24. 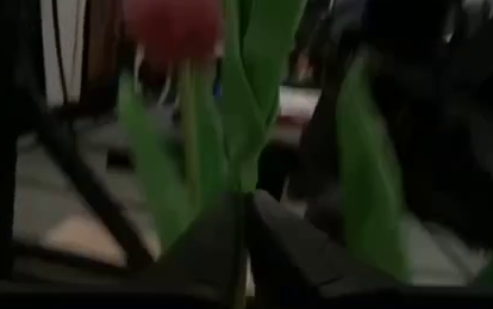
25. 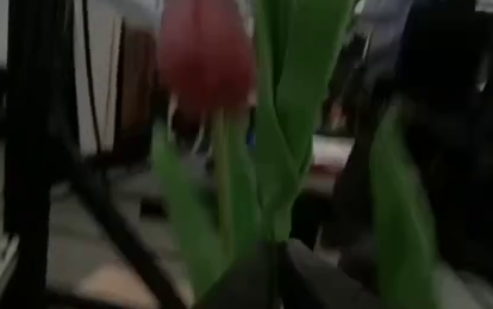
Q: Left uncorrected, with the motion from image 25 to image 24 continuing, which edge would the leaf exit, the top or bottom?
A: top
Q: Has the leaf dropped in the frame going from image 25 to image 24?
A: no
